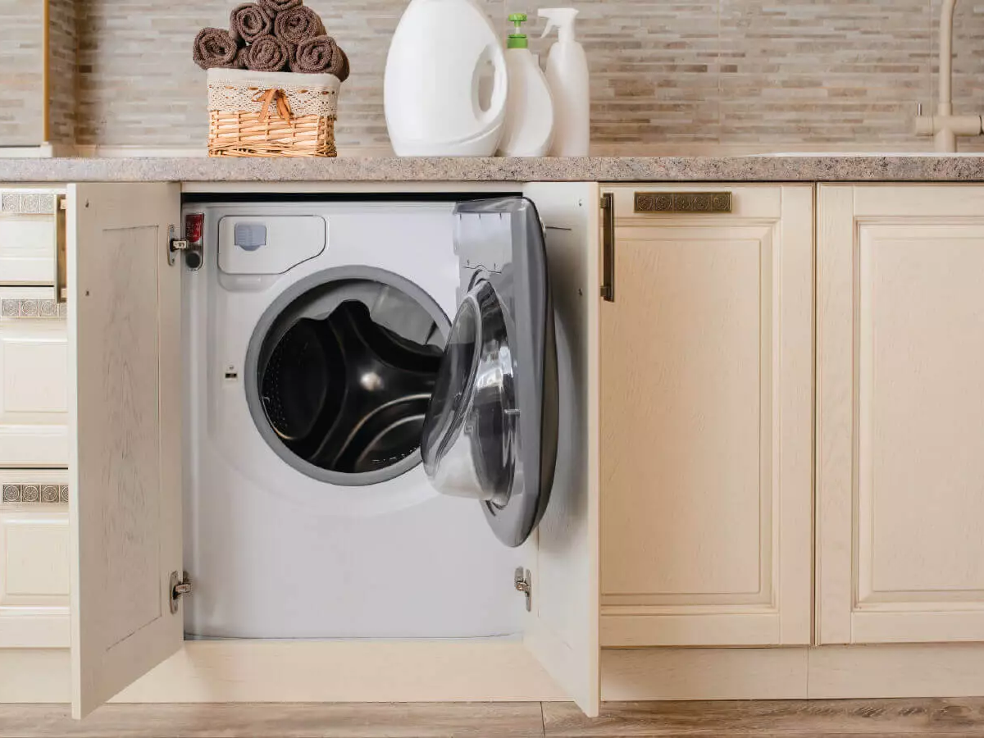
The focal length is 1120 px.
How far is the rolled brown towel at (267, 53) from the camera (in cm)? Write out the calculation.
Endpoints: (242, 53), (288, 53)
Real size: about 7.4 cm
Apparent size = 288 - 242 = 46 px
Depth = focal length * real size / apparent size = 1120 * 7.4 / 46 = 180.2 cm
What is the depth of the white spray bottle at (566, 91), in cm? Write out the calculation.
Endpoints: (560, 7), (572, 157)
Real size: about 27.2 cm
Apparent size = sqrt((572 - 560)^2 + (157 - 7)^2) = 150 px
Depth = focal length * real size / apparent size = 1120 * 27.2 / 150 = 203.1 cm
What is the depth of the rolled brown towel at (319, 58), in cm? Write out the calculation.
Endpoints: (289, 63), (349, 63)
Real size: about 9.6 cm
Apparent size = 349 - 289 = 60 px
Depth = focal length * real size / apparent size = 1120 * 9.6 / 60 = 179.2 cm
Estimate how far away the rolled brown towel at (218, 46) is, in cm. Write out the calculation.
Endpoints: (193, 48), (238, 48)
Real size: about 7.3 cm
Apparent size = 238 - 193 = 45 px
Depth = focal length * real size / apparent size = 1120 * 7.3 / 45 = 181.7 cm
